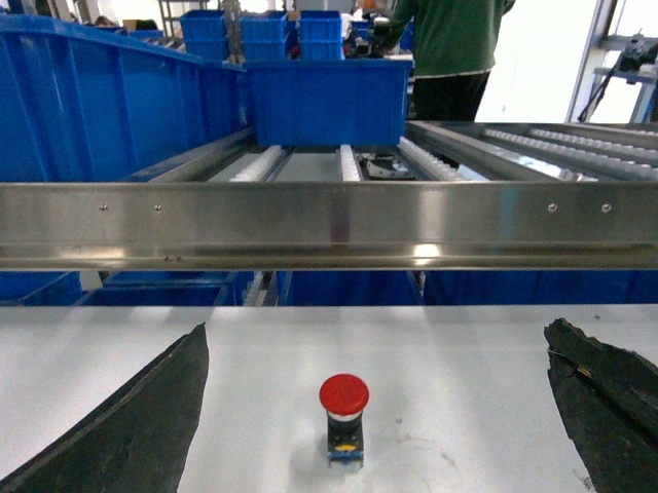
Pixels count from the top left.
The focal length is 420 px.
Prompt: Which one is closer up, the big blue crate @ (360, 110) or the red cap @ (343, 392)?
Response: the red cap

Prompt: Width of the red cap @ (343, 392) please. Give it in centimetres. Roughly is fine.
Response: 4 cm

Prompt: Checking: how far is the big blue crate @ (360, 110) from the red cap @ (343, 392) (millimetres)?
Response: 707 mm

